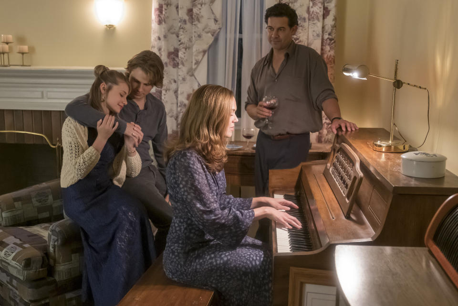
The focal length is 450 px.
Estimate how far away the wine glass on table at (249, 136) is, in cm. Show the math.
Opposite edges: (255, 129), (246, 146)
Actual span ≈ 13.4 cm
Span in pixels = sqrt((255 - 246)^2 + (146 - 129)^2) = 19 px
Depth = focal length * actual span / span in pixels = 450 * 13.4 / 19 = 317.4 cm
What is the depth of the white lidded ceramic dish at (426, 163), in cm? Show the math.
Opposite edges: (400, 162), (445, 166)
Actual span ≈ 14.6 cm
Span in pixels = sqrt((445 - 400)^2 + (166 - 162)^2) = 45 px
Depth = focal length * actual span / span in pixels = 450 * 14.6 / 45 = 146.0 cm
